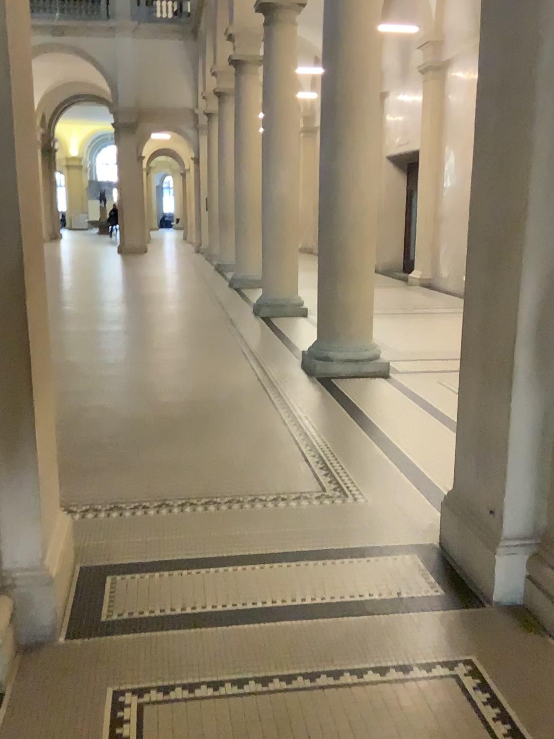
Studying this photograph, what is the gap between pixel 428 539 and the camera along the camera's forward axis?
148 inches

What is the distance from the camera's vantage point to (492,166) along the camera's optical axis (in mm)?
3117

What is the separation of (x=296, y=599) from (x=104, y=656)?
0.78 metres

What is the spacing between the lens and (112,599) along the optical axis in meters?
3.17

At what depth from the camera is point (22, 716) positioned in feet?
7.93

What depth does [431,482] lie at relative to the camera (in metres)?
4.45

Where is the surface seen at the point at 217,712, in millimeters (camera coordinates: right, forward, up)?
(-183, 2444, -1057)

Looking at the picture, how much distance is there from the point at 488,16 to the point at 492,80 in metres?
0.26

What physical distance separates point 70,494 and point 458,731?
8.30 ft

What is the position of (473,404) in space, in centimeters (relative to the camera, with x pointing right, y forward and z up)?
(83, 338, -15)

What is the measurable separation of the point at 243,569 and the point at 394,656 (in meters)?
0.88

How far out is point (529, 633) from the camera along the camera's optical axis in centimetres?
293

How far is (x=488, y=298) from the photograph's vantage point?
127 inches

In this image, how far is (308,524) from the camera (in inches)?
154

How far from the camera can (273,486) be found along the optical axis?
4.37 meters

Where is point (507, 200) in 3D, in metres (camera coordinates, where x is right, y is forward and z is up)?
(0.86, 3.01, 0.63)
